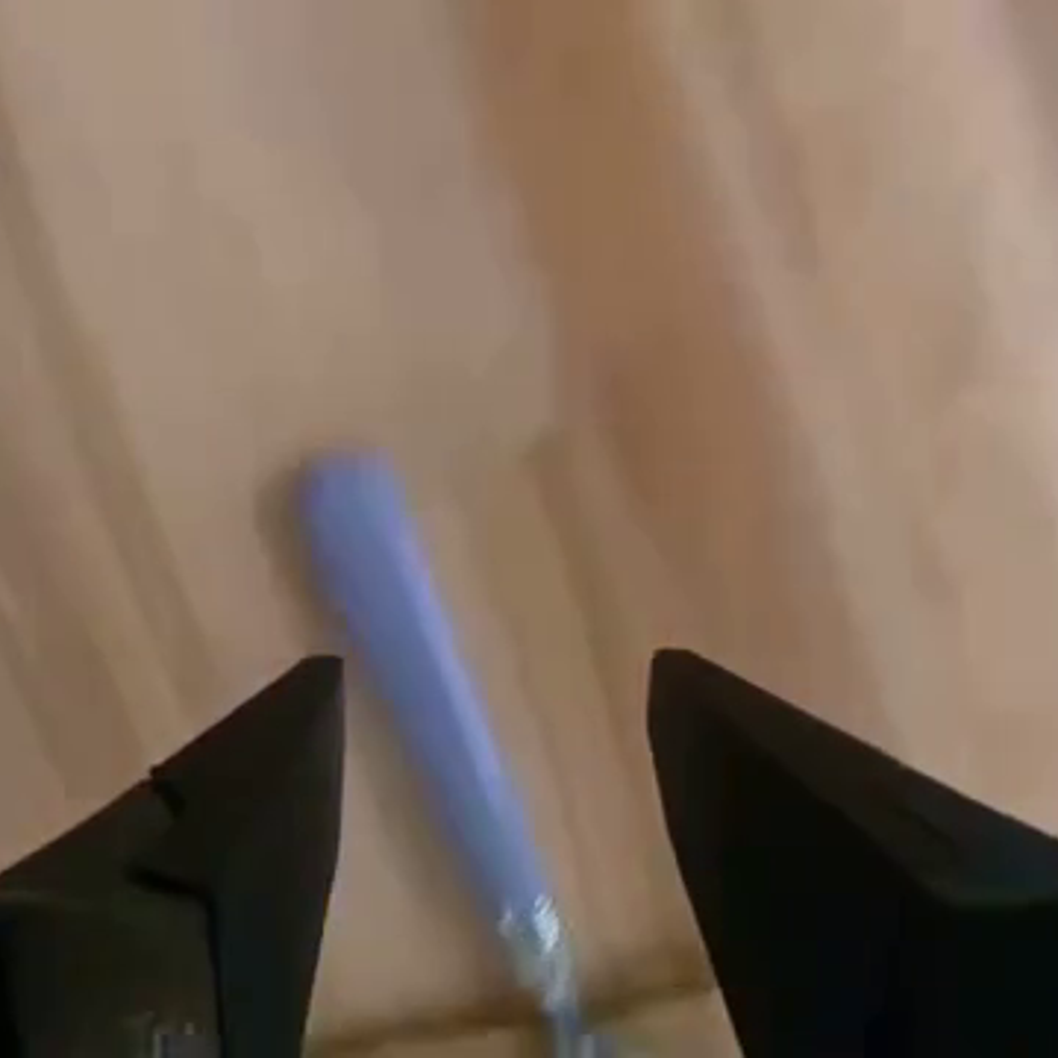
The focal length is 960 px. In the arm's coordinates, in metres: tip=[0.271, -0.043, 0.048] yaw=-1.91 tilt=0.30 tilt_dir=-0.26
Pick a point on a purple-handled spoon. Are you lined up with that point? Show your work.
Purple-handled spoon: at (409, 692)
Spot straight below the gripper: (479, 610)
Gap right in the image ≈ -0.013 m
Gap up in the image ≈ -0.014 m
Image right, in the arm's axes = (cos(yaw), sin(yaw)) = (cos(-1.91), sin(-1.91)) = (-0.333, -0.943)
Image up, in the arm's axes = (-sin(yaw), cos(yaw)) = (0.943, -0.333)
Move = gap right × image right + gap up × image up = -0.013 × (-0.333, -0.943) + (-0.014) × (0.943, -0.333) = (-0.009, 0.017) m
Target = tip + move = (0.271, -0.043) + (-0.009, 0.017) = (0.262, -0.026) m
Length of the move = √((-0.009)² + 0.017²) = 0.019 m
Lined up (within 0.02 m)? 0.019 < 0.02, so yes
